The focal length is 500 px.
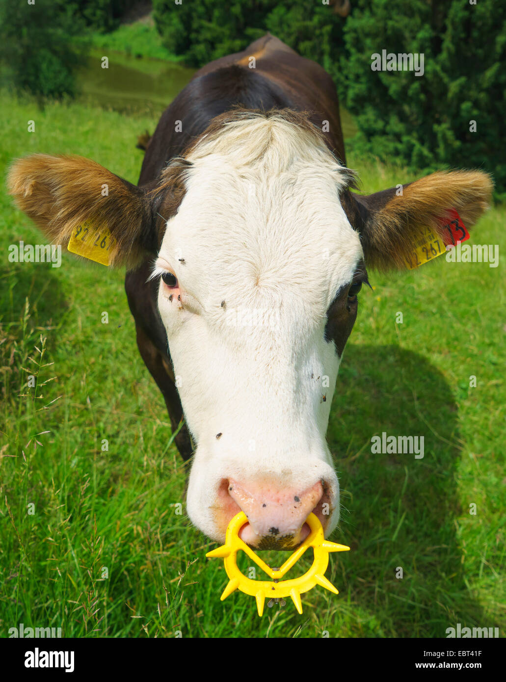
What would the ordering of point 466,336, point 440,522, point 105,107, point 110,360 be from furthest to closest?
point 105,107 > point 466,336 > point 110,360 > point 440,522

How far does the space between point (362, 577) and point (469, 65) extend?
1344 cm

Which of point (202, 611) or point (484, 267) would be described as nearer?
point (202, 611)

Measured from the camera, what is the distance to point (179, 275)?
183cm

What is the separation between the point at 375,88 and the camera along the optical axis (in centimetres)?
1452

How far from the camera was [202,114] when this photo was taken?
9.04 ft

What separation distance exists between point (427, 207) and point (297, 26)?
85.6 feet

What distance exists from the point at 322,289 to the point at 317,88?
153 inches

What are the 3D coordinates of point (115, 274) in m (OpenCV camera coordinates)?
(-1.39, -0.67, 5.04)

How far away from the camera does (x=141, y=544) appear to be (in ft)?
8.00

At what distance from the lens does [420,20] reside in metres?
12.3

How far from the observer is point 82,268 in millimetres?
4984

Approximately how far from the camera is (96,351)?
13.3 feet

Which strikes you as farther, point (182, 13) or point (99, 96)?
point (182, 13)

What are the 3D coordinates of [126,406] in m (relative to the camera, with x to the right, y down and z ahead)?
(-0.92, 0.48, 3.65)

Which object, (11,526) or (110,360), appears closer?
(11,526)

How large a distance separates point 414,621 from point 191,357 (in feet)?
6.87

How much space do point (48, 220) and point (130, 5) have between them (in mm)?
46631

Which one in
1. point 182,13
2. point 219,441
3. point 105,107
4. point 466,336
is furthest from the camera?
point 182,13

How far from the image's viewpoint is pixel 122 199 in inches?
84.4

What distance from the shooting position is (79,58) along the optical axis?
2216cm

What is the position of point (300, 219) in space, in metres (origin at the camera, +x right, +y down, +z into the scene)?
(0.17, -0.45, 1.85)

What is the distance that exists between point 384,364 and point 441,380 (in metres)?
0.52
